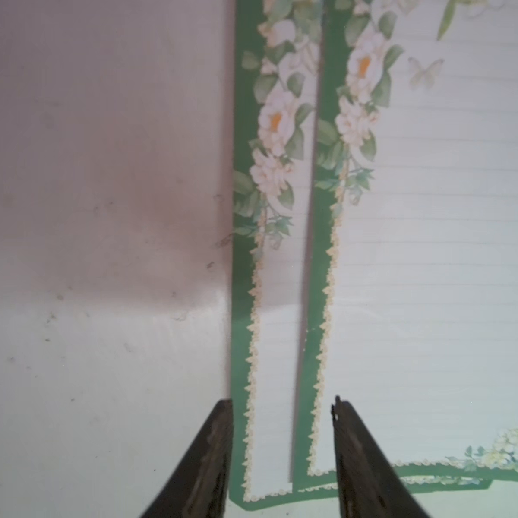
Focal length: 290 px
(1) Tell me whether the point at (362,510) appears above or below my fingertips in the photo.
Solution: Below
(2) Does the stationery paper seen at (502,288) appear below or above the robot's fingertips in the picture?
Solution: Above
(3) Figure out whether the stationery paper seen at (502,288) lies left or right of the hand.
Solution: Right
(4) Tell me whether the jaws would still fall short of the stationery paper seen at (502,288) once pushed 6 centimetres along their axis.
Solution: No
